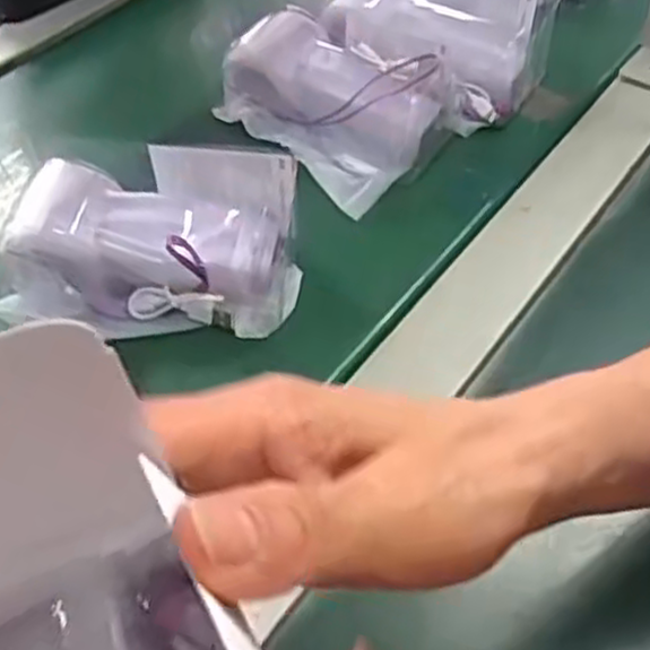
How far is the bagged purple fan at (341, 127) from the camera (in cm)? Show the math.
Edges: (240, 35), (412, 166)
True span ~ 14.6 cm
Apparent span = sqrt((412 - 240)**2 + (166 - 35)**2) = 216 px
Focal length ~ 840 px
Distance from the camera = focal length * true span / apparent span = 840 * 14.6 / 216 = 56.8 cm
